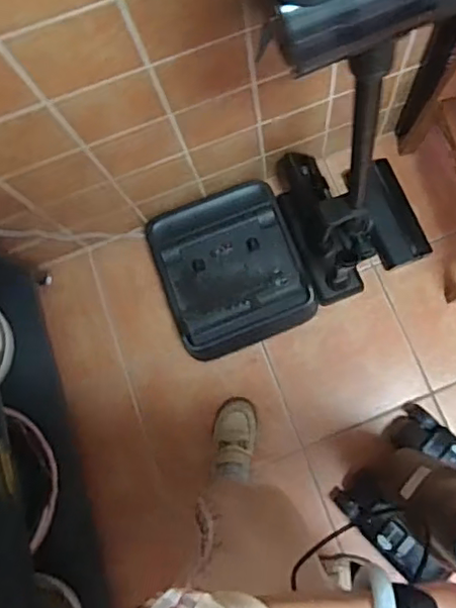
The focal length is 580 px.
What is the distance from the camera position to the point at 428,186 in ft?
4.216

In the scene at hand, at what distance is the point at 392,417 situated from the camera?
124.8 cm

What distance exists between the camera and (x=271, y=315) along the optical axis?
125.3cm

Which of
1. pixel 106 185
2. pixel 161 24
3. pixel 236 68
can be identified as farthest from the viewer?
pixel 106 185

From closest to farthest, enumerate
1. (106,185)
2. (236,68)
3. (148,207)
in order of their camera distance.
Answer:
(236,68), (106,185), (148,207)

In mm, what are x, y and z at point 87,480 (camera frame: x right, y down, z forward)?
(-279, 341, 1273)

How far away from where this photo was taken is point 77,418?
1.272 metres

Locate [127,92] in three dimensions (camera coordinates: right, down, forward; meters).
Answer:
(-0.149, -0.318, 0.833)

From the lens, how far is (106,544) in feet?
4.074

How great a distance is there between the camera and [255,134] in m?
1.095

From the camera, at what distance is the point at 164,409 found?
1.267 meters

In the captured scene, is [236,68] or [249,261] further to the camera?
[249,261]

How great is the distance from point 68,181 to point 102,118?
194 mm

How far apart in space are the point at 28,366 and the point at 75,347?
0.330 ft

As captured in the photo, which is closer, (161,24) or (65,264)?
(161,24)

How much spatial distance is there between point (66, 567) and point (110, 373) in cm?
36.8

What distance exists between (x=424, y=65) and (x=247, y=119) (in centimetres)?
36.3

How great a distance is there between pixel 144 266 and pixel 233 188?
0.260 metres

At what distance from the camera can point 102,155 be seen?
981mm

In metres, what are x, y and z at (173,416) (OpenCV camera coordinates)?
(-0.109, 0.219, 1.266)

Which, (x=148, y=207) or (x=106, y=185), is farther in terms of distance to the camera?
(x=148, y=207)

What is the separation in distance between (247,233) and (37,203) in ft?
1.416

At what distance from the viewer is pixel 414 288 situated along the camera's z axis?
126.4cm
